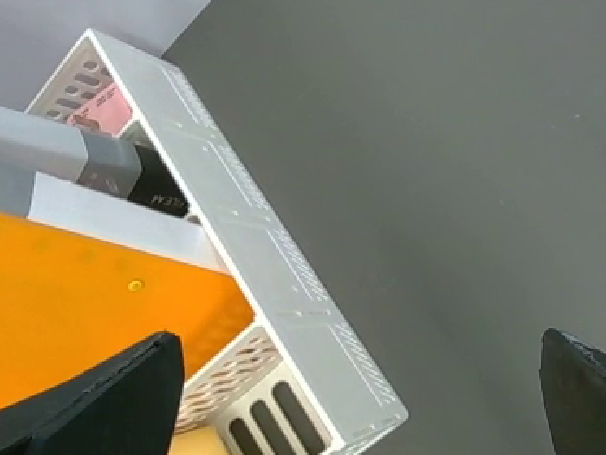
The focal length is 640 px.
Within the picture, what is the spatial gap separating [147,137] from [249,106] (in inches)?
3.50

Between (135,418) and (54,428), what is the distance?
3.0cm

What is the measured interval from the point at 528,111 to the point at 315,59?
0.16 meters

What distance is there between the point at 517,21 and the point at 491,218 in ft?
0.40

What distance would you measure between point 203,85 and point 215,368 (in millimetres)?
235

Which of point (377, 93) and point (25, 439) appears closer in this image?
point (25, 439)

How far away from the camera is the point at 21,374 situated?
0.36 metres

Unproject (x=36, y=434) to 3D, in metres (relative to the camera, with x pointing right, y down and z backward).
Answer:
(-0.037, 0.029, -0.088)

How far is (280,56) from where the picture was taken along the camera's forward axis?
1.550 ft

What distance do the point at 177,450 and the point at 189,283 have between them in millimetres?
118

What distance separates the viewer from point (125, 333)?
1.241 ft

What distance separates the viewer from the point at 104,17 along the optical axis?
0.48 metres

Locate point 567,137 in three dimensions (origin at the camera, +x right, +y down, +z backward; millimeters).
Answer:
(154, -53, -361)

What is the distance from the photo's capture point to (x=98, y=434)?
0.343ft

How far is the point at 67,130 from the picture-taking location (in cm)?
37.0

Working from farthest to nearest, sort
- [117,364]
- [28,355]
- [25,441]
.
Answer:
[28,355] > [117,364] > [25,441]

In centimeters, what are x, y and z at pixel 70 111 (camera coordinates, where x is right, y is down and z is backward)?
(-17.2, -8.6, -49.2)

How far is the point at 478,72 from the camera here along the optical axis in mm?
394

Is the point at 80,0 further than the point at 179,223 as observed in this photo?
Yes

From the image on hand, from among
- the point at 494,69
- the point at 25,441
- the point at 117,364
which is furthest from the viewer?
the point at 494,69

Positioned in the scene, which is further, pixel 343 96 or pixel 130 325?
pixel 343 96

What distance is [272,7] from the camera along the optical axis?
1.578ft

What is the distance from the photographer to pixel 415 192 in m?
0.41
